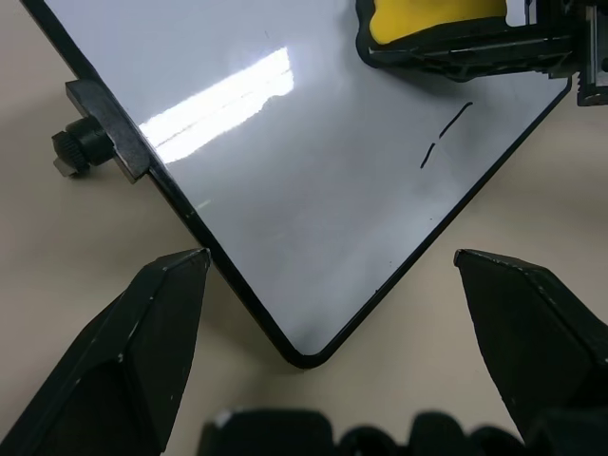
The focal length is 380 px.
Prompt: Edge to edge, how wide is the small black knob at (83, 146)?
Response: It's about 1.5 centimeters across.

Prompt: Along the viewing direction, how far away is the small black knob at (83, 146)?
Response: About 10.2 centimeters from the camera.

